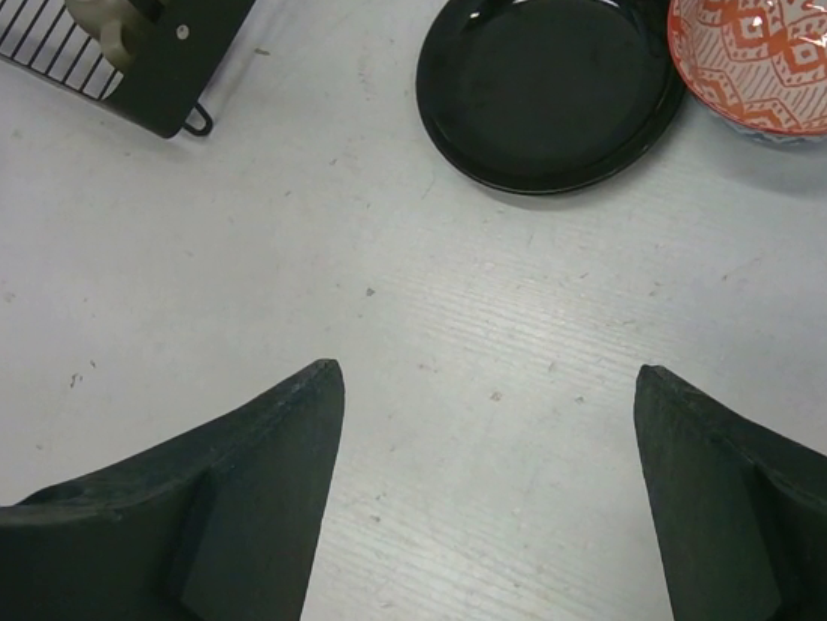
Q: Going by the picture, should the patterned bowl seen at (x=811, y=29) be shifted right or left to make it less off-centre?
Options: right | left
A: left
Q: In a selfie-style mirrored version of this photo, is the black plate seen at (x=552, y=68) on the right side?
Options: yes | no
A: no
